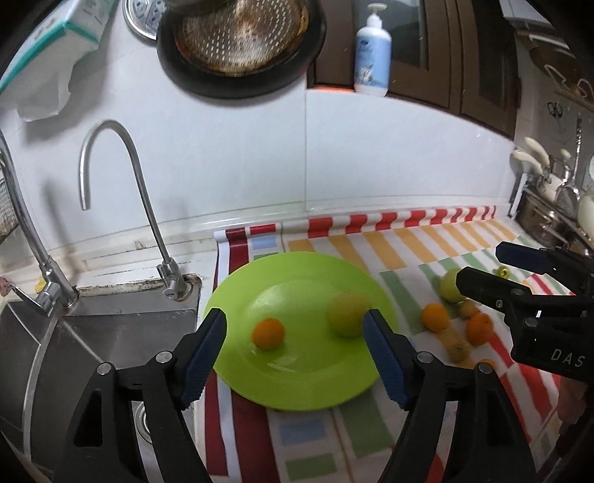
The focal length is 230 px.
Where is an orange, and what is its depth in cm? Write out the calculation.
Location: (267, 333)
Endpoints: (252, 342), (284, 327)
Size in the image = √((284 - 252)² + (342 - 327)²) = 35 px
Actual size ≈ 3.5 cm
Distance = focal length × actual size / size in the image = 230 × 3.5 / 35 = 23.0 cm
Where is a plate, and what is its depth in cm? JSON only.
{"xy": [297, 386], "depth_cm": 18.7}
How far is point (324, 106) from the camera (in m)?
0.290
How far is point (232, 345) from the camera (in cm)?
22.2
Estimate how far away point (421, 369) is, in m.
0.066
